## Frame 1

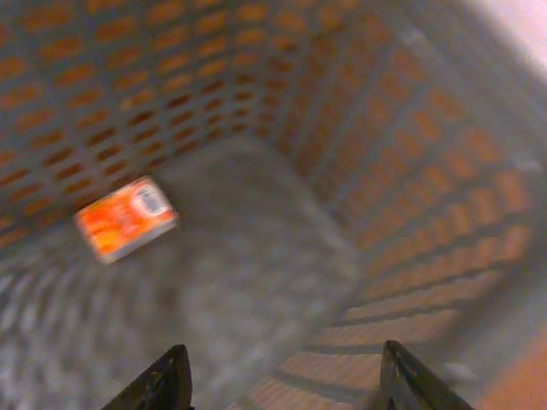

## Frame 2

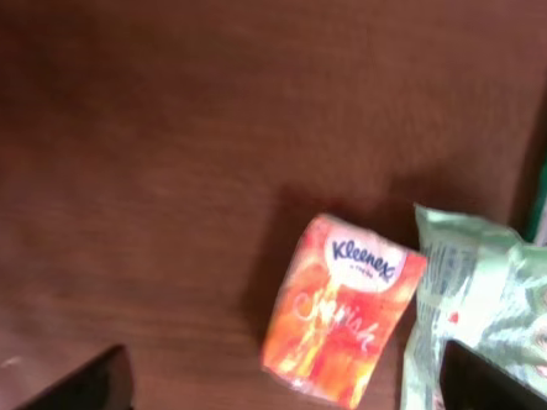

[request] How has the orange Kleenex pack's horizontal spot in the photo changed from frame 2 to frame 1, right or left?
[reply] Left
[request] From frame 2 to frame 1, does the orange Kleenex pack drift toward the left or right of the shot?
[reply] Left
